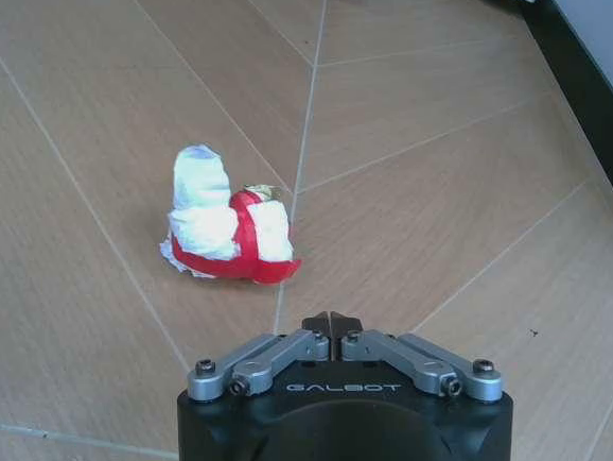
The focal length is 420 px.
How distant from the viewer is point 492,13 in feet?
2.630

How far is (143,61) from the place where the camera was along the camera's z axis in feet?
1.232

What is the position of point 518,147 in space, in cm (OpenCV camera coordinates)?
(27.2, -10.7, 52.9)

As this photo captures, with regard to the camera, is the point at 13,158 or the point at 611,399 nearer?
the point at 13,158

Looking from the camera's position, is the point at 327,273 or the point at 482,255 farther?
the point at 482,255

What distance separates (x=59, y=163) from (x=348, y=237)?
8.58 inches

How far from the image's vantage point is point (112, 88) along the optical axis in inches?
13.48

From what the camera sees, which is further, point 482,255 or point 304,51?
point 304,51

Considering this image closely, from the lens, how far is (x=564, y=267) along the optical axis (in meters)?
0.417

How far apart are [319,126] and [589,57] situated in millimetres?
542

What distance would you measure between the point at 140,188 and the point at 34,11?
8.32 inches

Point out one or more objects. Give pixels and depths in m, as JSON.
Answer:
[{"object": "floor", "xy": [420, 184], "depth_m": 0.414}]

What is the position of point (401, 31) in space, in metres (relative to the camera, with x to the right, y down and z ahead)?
(0.141, -0.295, 0.611)

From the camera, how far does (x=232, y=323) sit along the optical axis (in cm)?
26.4

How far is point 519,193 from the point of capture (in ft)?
1.529

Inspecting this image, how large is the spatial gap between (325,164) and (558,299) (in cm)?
25.2

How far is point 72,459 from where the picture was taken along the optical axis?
0.198 meters

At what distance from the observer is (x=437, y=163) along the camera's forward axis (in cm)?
44.5
